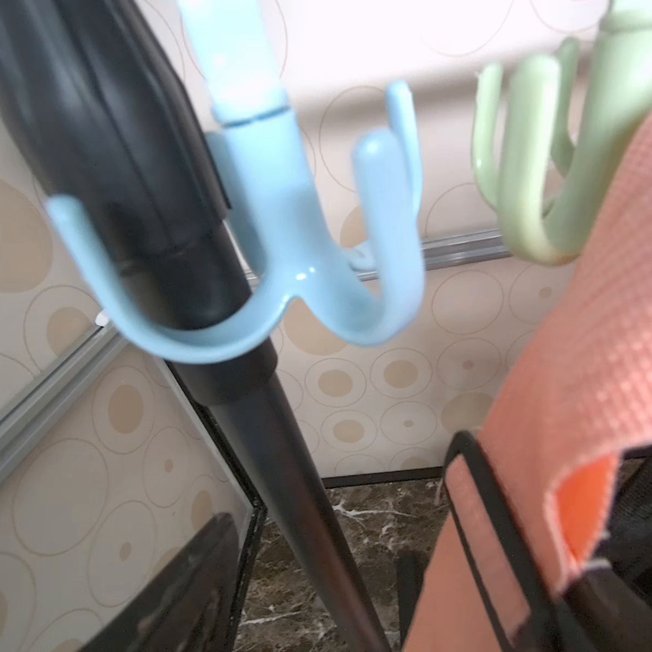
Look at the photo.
Please tell me the depth of the blue hook at 249,69 as seen from the camera.

The depth is 6.7 centimeters.

Quick one: is the blue hook at 249,69 leftward of the tool tip?

Yes.

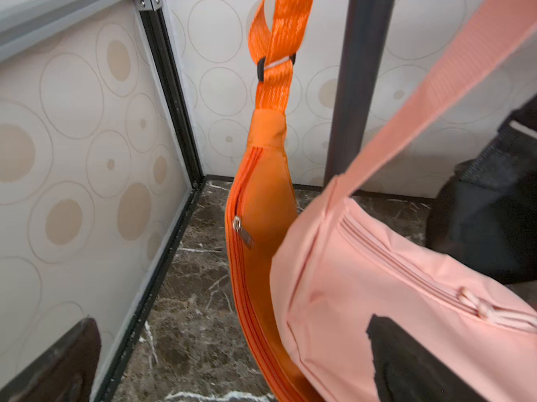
Please tell me the depth of the black bag at 508,218 as seen from the camera.

The depth is 21.7 centimeters.

Quick one: is the black bag at 508,218 leftward of the tool tip?

No.

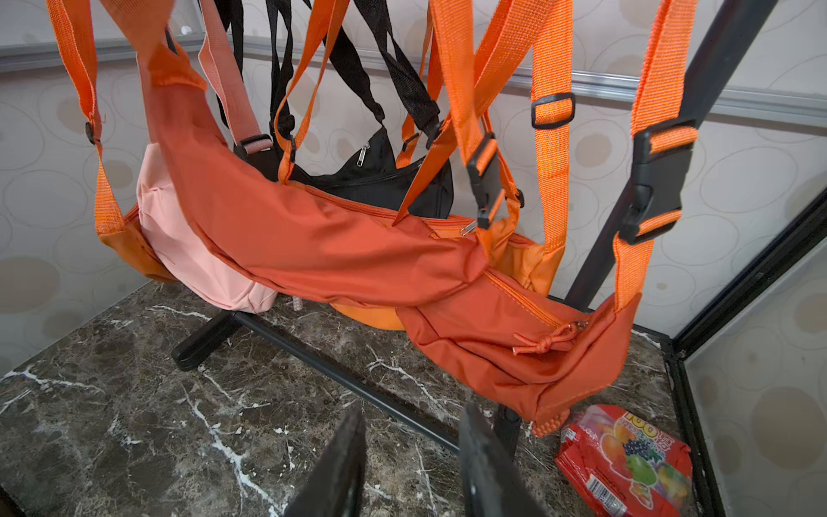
Please tell me the depth of the pink bag at 213,281 as seen from the camera.

The depth is 38.4 centimeters.

Quick one: is the pink bag at 213,281 leftward of the tool tip?

Yes.

